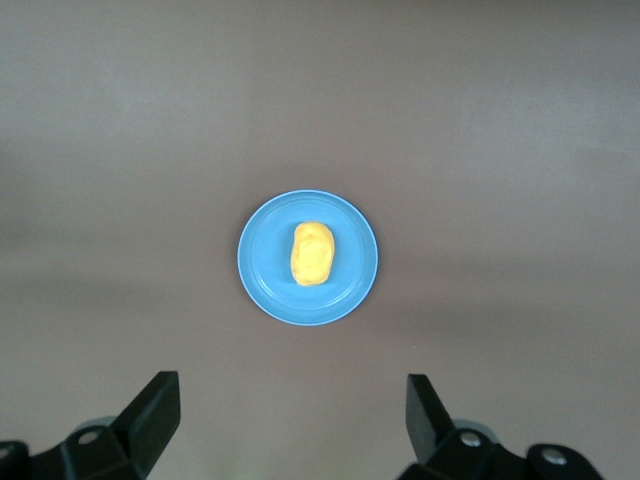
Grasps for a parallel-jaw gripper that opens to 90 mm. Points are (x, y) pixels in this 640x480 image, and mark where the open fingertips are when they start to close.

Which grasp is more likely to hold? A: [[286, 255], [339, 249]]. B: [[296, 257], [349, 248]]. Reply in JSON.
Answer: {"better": "A", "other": "finger_hits_object"}

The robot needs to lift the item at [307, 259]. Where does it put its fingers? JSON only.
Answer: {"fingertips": [[285, 251], [340, 252]]}

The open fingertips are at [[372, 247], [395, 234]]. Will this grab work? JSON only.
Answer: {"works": false, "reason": "finger_hits_object"}

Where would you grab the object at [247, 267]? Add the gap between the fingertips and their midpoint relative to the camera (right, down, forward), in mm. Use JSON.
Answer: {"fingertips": [[246, 305], [274, 283]], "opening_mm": 55, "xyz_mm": [-91, 78, 573]}

